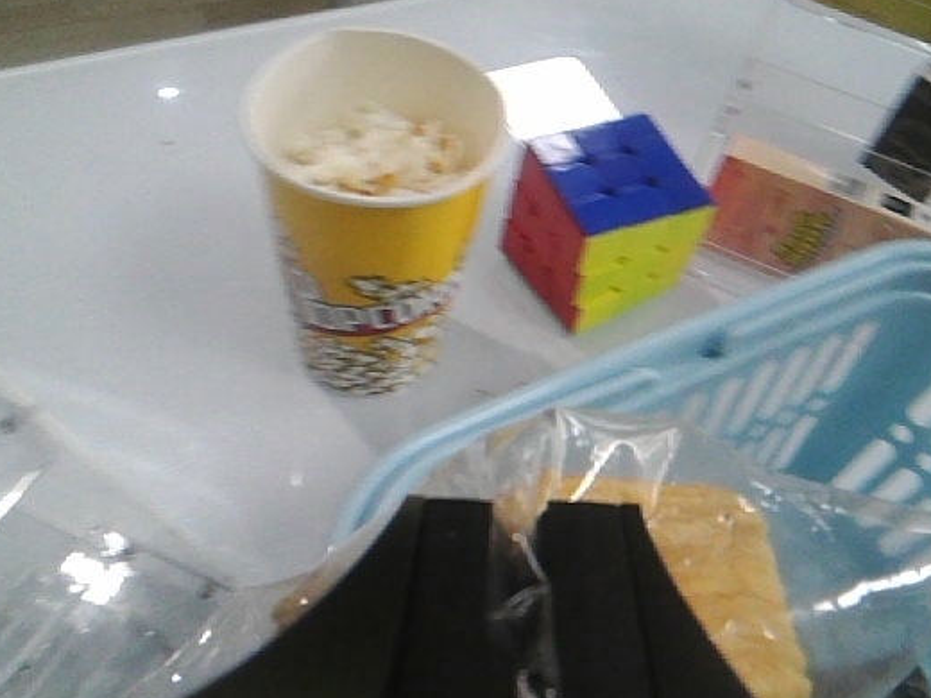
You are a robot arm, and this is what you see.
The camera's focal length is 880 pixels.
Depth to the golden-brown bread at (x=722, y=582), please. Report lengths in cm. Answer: 14.2 cm
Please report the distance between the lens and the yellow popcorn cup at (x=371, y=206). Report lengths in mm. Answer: 368 mm
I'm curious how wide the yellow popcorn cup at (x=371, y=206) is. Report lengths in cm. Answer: 10.3 cm
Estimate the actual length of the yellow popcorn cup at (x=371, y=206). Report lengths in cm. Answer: 18.3 cm
